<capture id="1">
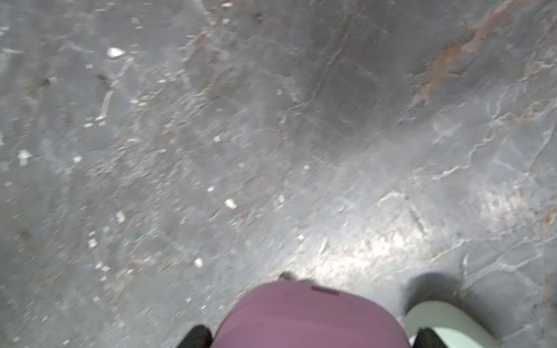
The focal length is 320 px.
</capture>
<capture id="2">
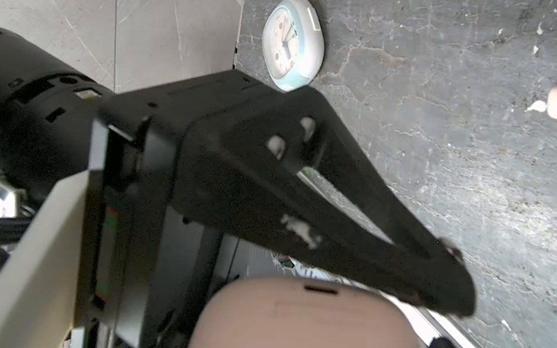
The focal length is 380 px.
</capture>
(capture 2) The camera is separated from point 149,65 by 68.1 centimetres.
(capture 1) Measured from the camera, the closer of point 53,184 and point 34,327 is point 53,184.
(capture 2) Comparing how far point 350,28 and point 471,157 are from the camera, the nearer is point 471,157.
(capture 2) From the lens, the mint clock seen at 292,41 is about 45.7 centimetres away.
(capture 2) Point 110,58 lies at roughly 64.3 centimetres from the camera.
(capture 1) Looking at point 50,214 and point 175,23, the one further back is point 50,214.
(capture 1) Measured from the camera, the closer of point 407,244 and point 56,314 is point 407,244.
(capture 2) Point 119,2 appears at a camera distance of 60.7 centimetres.
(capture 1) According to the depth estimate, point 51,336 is 30.8 centimetres from the camera.
